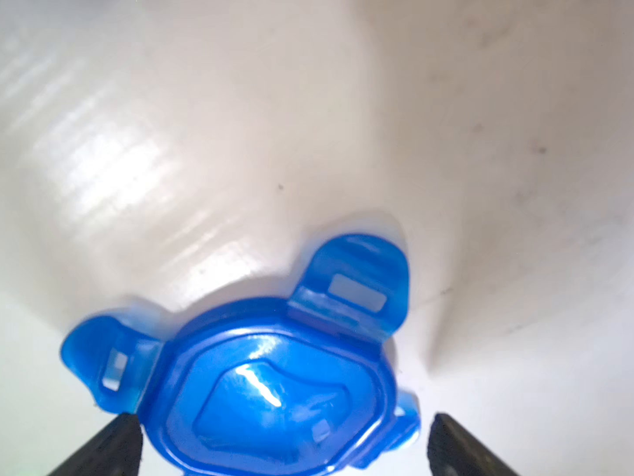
Q: L/R offset to the loose blue lid at (269, 400) from the tips?
A: Left 0.5 cm.
Q: Determine the vertical component, in the gripper camera image, of the loose blue lid at (269, 400)'s offset from the gripper's pointing line.
A: Up 0.7 cm.
